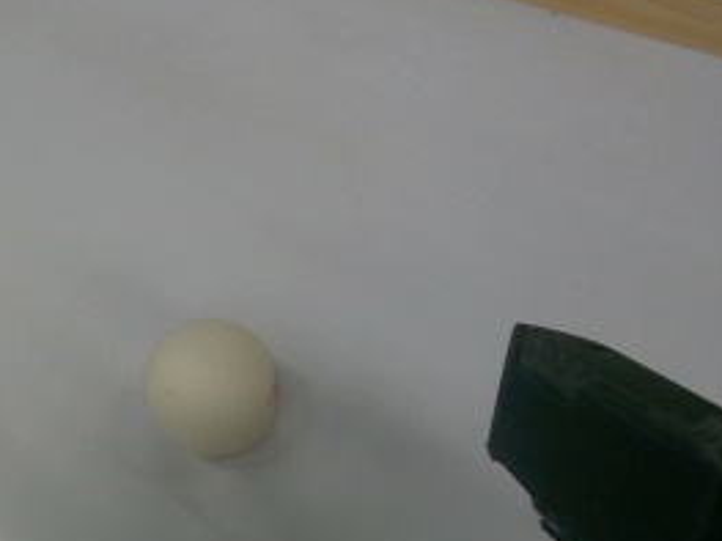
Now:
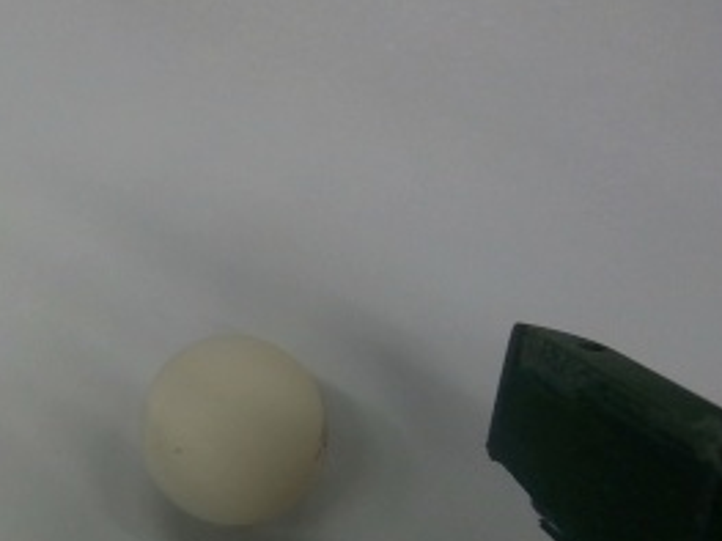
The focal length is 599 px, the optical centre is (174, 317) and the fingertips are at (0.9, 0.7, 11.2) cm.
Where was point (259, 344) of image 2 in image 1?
[234, 326]
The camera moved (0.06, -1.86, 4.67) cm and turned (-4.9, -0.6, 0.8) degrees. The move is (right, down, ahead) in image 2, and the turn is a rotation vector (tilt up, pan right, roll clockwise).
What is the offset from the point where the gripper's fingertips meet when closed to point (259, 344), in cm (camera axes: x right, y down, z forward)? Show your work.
Match in image 1: (234, 326)
Lens distortion: small
With the camera's turn undone = (234, 326) rotated by (4.9, 0.6, -0.8) degrees = (240, 274)
Parallax in y = 274 - 344 = -70 px
Pixels from centre = 274 - 317 = -43 px
Depth = (focal length × move down - pixels from centre × move ahead) / parallax = (599 × (-1.86) - (-43) × 4.67) / (-70) = (-1114.14 - (-200.81)) / (-70) = -913.33 / (-70) = 13.0 cm
Right of the camera = (x - centre x) × depth / focal length = (259 - 174) × 13.0 / 599 = 1.8 cm
Down from the camera = (y - centre y) × depth / focal length = (344 - 317) × 13.0 / 599 = 0.6 cm
From the fingertips = (right, down, depth) - fingertips = (1.8, 0.6, 13.0) - (0.9, 0.7, 11.2) = (0.9, -0.1, 1.8) cm
Would closing now pinch that exact spot? no
